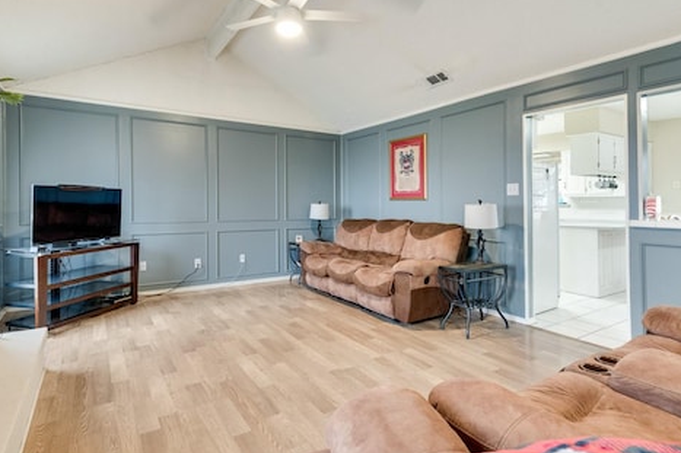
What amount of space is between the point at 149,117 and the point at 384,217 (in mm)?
3415

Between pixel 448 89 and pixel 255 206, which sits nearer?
pixel 448 89

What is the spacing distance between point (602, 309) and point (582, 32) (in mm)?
2920

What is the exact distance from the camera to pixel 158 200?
4.54 metres

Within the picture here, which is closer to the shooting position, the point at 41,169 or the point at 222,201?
the point at 41,169

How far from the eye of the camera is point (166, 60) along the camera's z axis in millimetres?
4453

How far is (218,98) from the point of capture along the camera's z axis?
192 inches

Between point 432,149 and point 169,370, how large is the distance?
3.62 m

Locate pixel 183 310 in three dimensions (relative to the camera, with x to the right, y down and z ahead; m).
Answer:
(-1.71, 0.89, 3.96)

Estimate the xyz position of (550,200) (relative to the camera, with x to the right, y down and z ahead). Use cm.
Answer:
(225, -31, 409)

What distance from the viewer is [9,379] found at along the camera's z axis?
6.31ft

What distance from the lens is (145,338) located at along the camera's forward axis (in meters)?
3.15

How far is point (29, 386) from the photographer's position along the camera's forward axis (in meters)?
1.94

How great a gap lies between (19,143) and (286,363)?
3700 mm

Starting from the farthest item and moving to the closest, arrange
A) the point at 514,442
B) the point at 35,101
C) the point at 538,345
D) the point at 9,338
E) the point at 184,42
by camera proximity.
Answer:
1. the point at 184,42
2. the point at 35,101
3. the point at 538,345
4. the point at 9,338
5. the point at 514,442

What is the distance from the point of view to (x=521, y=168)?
12.0ft

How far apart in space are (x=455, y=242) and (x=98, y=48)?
4251 millimetres

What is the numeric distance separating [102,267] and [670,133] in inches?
305

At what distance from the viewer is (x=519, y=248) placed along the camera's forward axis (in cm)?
374

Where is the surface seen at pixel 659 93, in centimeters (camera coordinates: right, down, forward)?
(241, -102, 284)

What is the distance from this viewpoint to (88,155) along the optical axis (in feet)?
13.4

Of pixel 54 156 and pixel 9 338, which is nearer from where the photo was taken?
pixel 9 338

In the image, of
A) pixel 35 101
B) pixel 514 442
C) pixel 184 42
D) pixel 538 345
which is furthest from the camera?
pixel 184 42
